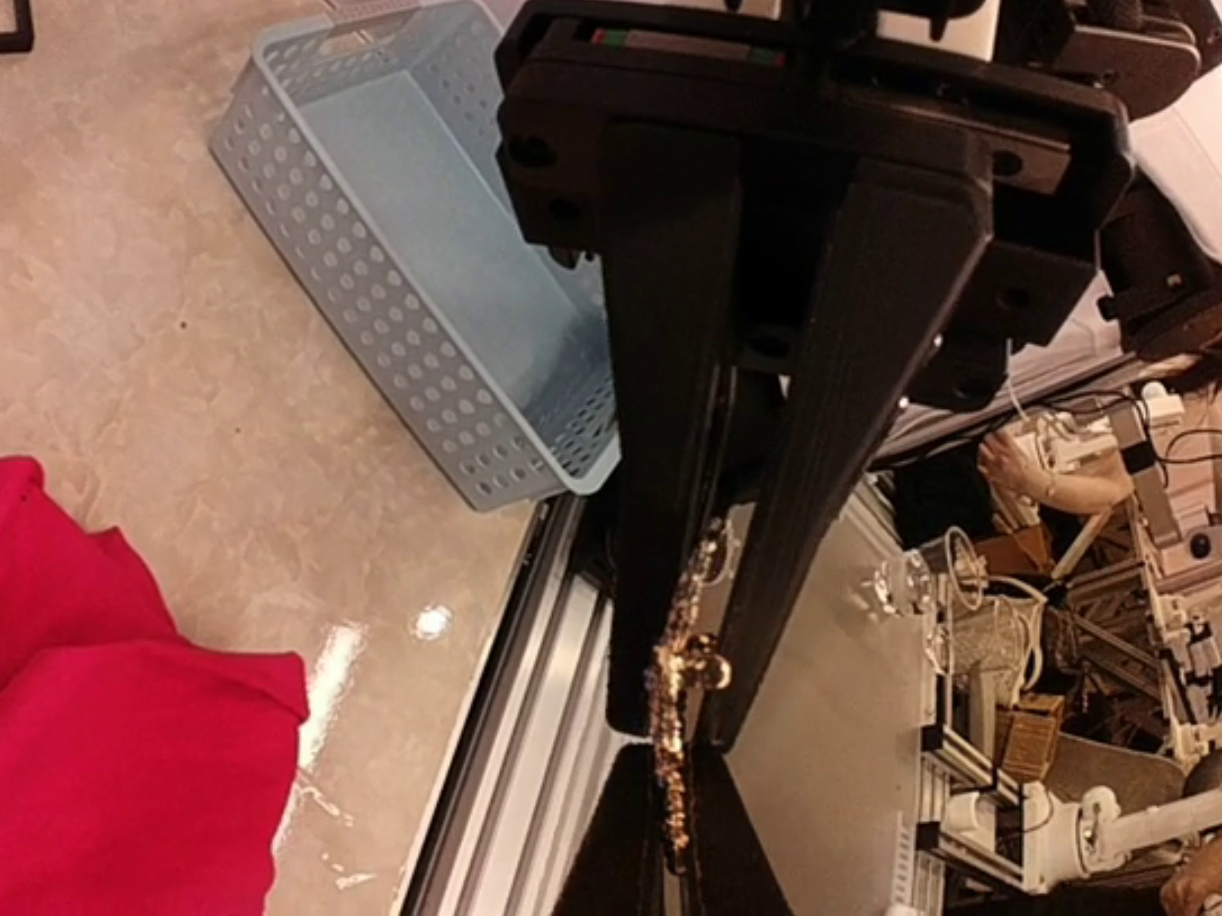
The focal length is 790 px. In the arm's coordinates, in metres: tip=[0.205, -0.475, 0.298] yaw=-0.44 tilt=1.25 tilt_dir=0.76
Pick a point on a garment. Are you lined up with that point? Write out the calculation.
Garment: pixel (115, 759)
Going straight down, the gripper lands at: (177, 786)
Error right in the image: about -0.025 m
Error up in the image: about 0.002 m
Image right, in the arm's axes = (cos(yaw), sin(yaw)) = (cos(-0.44), sin(-0.44)) = (0.905, -0.426)
Image up, in the arm's axes = (-sin(yaw), cos(yaw)) = (0.426, 0.905)
Move = error right * image right + error up * image up = -0.025 * (0.905, -0.426) + 0.002 * (0.426, 0.905) = (-0.022, 0.012) m
Target = tip + move = (0.205, -0.475) + (-0.022, 0.012) = (0.183, -0.463) m
Distance to move = sqrt((-0.022)^2 + 0.012^2) = 0.025 m
Lined up (within 0.02 m)? 0.025 >= 0.02, so no
